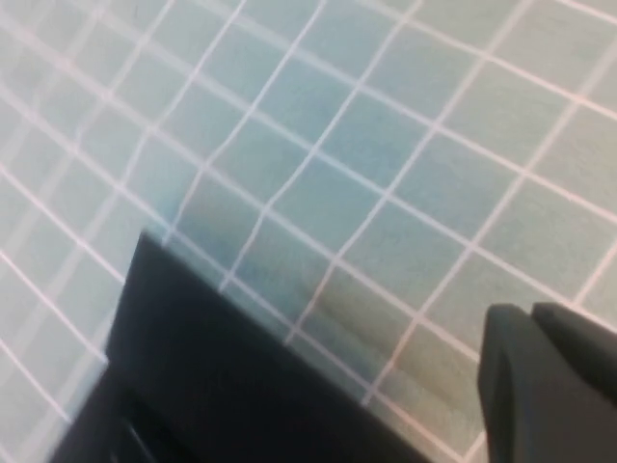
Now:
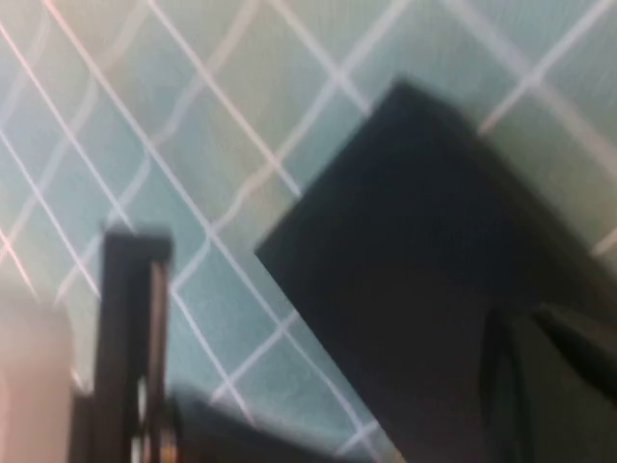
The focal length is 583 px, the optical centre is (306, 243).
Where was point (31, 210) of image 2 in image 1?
out of view
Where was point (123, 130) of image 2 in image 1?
out of view
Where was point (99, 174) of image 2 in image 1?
out of view
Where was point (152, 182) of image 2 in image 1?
out of view
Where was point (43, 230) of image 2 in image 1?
out of view
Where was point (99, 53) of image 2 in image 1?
out of view
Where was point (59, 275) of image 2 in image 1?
out of view
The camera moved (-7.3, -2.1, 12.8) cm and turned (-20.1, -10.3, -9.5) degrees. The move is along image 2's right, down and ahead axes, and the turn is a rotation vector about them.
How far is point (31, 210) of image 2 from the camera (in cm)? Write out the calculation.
Same point in image 1: out of view, so can't triangulate
Depth by eye ≈ 36.9 cm
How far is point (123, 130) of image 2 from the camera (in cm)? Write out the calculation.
Same point in image 1: out of view, so can't triangulate
Depth by eye ≈ 32.7 cm
